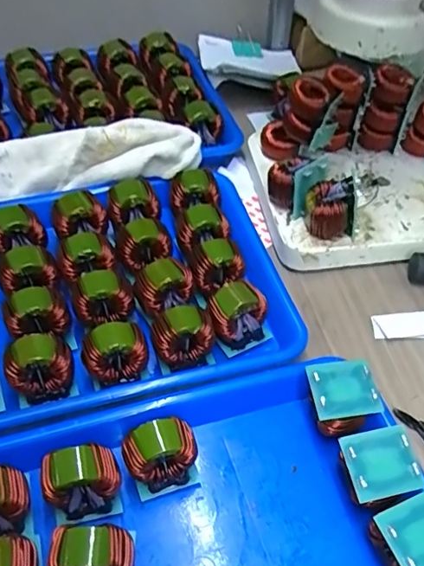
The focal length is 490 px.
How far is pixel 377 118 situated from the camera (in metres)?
0.577

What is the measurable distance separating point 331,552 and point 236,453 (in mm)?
100

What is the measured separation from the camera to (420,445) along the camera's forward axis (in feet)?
1.178

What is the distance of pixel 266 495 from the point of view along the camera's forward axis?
32.8 centimetres

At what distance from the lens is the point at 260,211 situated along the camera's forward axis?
1.882 ft

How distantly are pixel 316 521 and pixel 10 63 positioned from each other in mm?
609

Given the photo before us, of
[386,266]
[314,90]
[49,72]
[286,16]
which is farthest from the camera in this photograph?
[286,16]

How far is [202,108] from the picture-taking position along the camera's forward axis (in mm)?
612

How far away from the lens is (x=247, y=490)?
331 mm

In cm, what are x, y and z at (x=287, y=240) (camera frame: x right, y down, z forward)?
(7.2, -3.1, 48.8)

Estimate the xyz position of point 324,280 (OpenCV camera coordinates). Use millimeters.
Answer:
(110, 6, 497)

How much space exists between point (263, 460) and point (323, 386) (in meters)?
0.072

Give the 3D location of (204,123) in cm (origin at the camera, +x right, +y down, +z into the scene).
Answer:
(-0.7, -15.9, 61.0)

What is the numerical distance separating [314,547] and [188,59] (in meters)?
0.585

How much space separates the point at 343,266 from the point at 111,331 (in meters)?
0.239

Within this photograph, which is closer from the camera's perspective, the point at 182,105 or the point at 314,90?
the point at 314,90

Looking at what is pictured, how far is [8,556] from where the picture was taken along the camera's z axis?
25.7 cm

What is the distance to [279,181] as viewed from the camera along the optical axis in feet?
1.686

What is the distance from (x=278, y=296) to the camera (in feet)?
1.554

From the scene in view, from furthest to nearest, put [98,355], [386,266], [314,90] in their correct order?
[314,90] → [386,266] → [98,355]

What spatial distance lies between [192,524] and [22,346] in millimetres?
183

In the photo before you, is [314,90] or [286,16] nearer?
[314,90]

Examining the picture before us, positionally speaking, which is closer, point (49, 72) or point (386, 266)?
point (386, 266)
